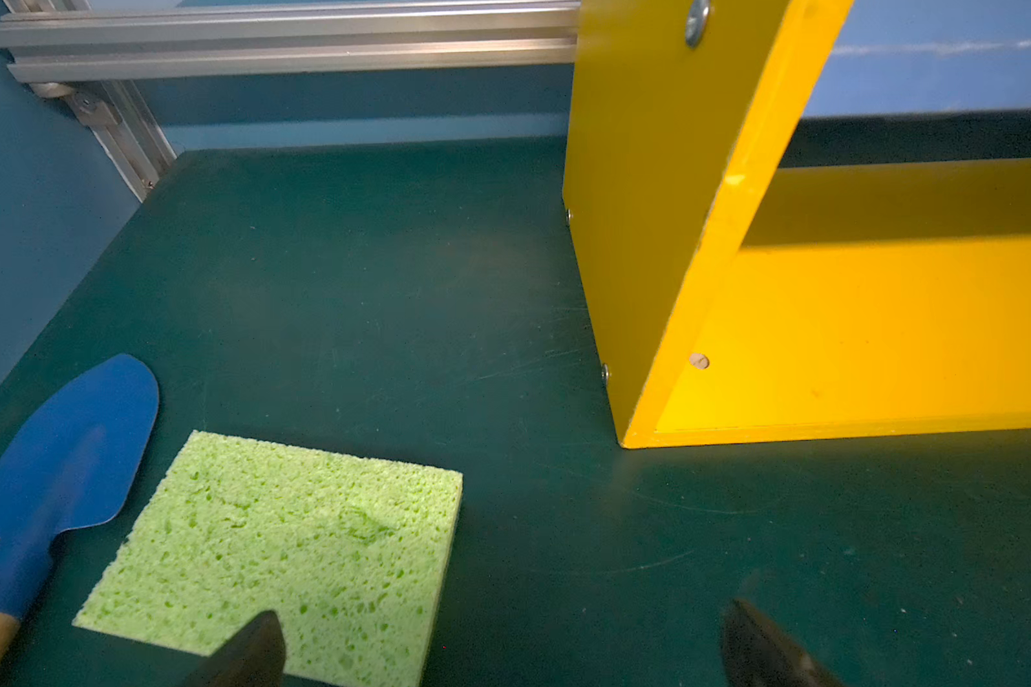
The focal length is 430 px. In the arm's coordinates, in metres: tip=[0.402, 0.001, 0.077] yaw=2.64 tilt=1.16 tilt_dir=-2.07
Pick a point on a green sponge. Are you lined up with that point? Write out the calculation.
Green sponge: at (311, 534)
Where the gripper would land if it went straight down: (497, 677)
Gap right in the image ≈ -0.066 m
Gap up in the image ≈ 0.038 m
Image right, in the arm's axes = (cos(yaw), sin(yaw)) = (cos(2.64), sin(2.64)) = (-0.877, 0.481)
Image up, in the arm's axes = (-sin(yaw), cos(yaw)) = (-0.481, -0.877)
Move = gap right × image right + gap up × image up = -0.066 × (-0.877, 0.481) + 0.038 × (-0.481, -0.877) = (0.040, -0.065) m
New position = tip + move = (0.402, 0.001) + (0.040, -0.065) = (0.442, -0.064) m
Distance to move = √(0.040² + (-0.065)²) = 0.076 m
Lined up (within 0.02 m)? 0.076 ≥ 0.02, so no
